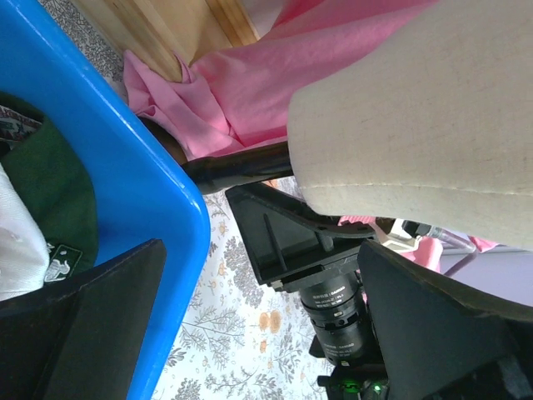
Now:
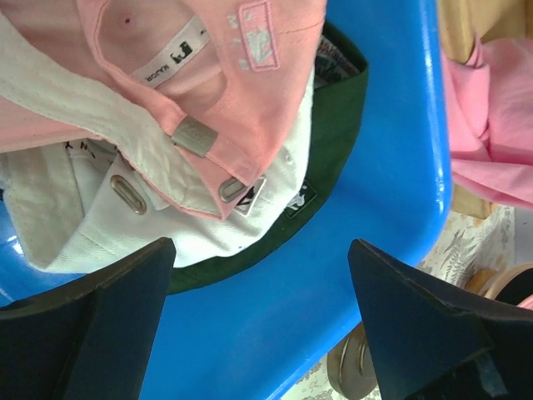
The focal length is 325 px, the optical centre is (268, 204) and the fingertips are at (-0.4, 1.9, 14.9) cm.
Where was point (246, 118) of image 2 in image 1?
out of view
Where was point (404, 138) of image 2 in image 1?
[129, 166]
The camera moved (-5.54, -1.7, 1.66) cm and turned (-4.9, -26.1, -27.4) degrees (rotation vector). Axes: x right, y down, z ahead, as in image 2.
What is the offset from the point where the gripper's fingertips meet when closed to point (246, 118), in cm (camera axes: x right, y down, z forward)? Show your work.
In image 1: out of view, so can't triangulate
Depth by eye ≈ 19.7 cm
Right of the camera = (x - centre x) × depth / focal length = (246 - 268) × 19.7 / 325 = -1.3 cm
Down from the camera = (y - centre y) × depth / focal length = (118 - 204) × 19.7 / 325 = -5.2 cm
Offset = (right, down, depth) - fingertips = (-1.3, -5.2, 19.7) - (-0.4, 1.9, 14.9) = (-0.9, -7.1, 4.8) cm
Would closing now pinch that exact spot? no
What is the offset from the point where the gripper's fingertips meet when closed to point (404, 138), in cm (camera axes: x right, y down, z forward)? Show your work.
In image 1: (129, 166)
Lens distortion: small
Corrected for the turn = (129, 166) rotated by (4.9, 26.1, 27.4) degrees = (316, 118)
Shift in x = 316 - 404 = -88 px
Pixels from centre = 316 - 268 = 48 px
Depth = (focal length × move right - pixels from centre × move ahead) / shift = (325 × (-5.54) - 48 × 1.66) / (-88) = (-1800.5 - 79.68) / (-88) = -1880.18 / (-88) = 21.4 cm
Right of the camera = (x - centre x) × depth / focal length = (404 - 268) × 21.4 / 325 = 9.0 cm
Down from the camera = (y - centre y) × depth / focal length = (138 - 204) × 21.4 / 325 = -4.3 cm
Offset = (right, down, depth) - fingertips = (9.0, -4.3, 21.4) - (-0.4, 1.9, 14.9) = (9.4, -6.2, 6.5) cm
Would closing now pinch that exact spot? no
